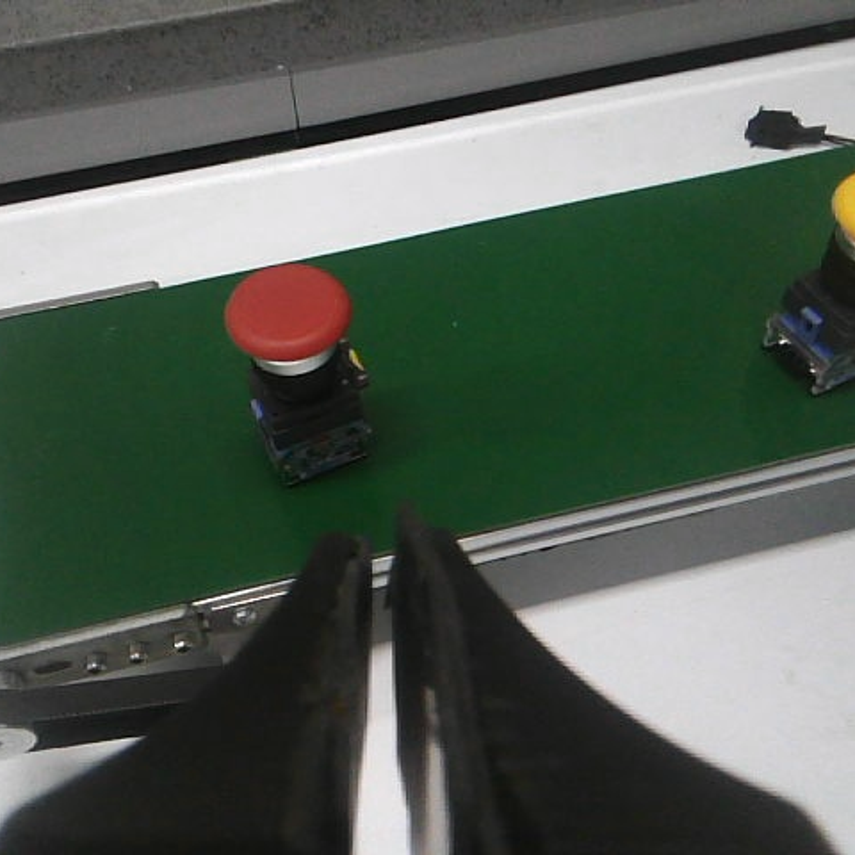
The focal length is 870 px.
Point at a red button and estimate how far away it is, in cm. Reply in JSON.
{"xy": [289, 312], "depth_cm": 25.7}
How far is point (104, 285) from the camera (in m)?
0.480
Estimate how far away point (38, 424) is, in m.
0.338
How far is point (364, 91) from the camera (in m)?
0.528
